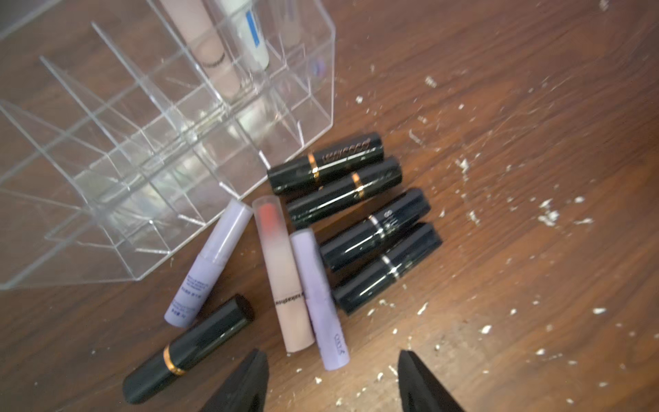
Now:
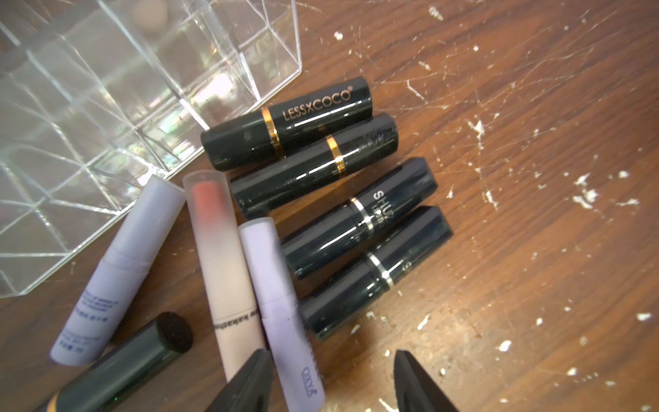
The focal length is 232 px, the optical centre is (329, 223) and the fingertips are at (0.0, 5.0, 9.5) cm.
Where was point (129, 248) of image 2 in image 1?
[217, 248]
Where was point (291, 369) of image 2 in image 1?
[327, 334]
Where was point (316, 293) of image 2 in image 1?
[343, 283]
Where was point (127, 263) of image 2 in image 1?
[214, 258]
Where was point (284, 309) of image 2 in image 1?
[321, 293]
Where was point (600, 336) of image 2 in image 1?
[563, 324]
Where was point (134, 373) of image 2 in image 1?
[219, 333]
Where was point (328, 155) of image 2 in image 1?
[353, 185]
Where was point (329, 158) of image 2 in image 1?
[353, 188]
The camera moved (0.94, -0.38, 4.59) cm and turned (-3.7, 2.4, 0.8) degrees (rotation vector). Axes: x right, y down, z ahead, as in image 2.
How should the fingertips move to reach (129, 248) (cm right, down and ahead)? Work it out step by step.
Same point in image 1: (217, 248)
Lens distortion: small
Without the rotation = (217, 248) rotated by (3.7, -2.4, -0.8) degrees = (206, 235)
Parallax in x = 206 − 129 = 77 px
Pixels from centre = 206 − 329 = -123 px
Depth = (focal length × move right − pixels from centre × move ahead) ÷ parallax = (232 × 0.94 − (-123) × 4.59) ÷ 77 = (218.08 − (-564.57)) ÷ 77 = 782.65 ÷ 77 = 10.2 cm
Right of the camera = (x − centre x) × depth ÷ focal length = (129 − 329) × 10.2 ÷ 232 = -8.8 cm
Down from the camera = (y − centre y) × depth ÷ focal length = (248 − 223) × 10.2 ÷ 232 = 1.1 cm
From the fingertips = (right, down, depth) − fingertips = (-8.8, 1.1, 10.2) − (0.0, 5.0, 9.5) = (-8.8, -3.9, 0.7) cm
Between the fingers? no
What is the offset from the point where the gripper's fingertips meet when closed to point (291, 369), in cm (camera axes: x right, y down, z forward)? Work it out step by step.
Same point in image 1: (327, 334)
Lens distortion: small
Without the rotation = (327, 334) rotated by (3.7, -2.4, -0.8) degrees = (319, 316)
Parallax in y = 316 − 369 = -53 px
Pixels from centre = 316 − 223 = 93 px
Depth = (focal length × move down − pixels from centre × move ahead) ÷ parallax = (232 × (-0.38) − 93 × 4.59) ÷ (-53) = (-88.16 − 426.87) ÷ (-53) = -515.03 ÷ (-53) = 9.7 cm
Right of the camera ≈ -1.6 cm
Down from the camera ≈ 5.7 cm
From the fingertips = (right, down, depth) − fingertips = (-1.6, 5.7, 9.7) − (0.0, 5.0, 9.5) = (-1.6, 0.7, 0.2) cm
Between the fingers? yes
